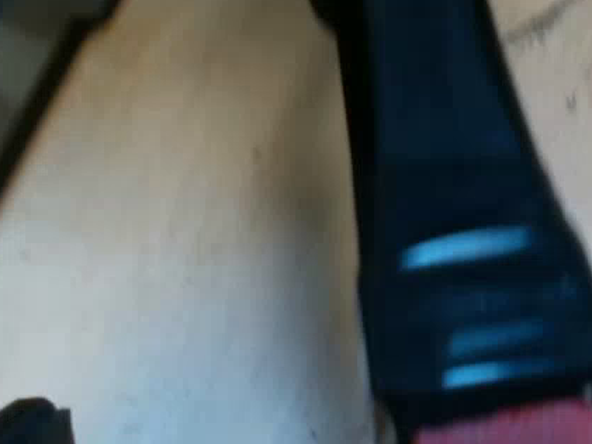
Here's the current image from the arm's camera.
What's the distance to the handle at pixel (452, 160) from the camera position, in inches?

3.7 inches

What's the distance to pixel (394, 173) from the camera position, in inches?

3.7 inches

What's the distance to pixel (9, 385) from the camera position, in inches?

11.0 inches

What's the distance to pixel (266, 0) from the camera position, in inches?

13.5 inches

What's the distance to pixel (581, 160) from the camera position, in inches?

11.5 inches

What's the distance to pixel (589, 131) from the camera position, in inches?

11.7 inches

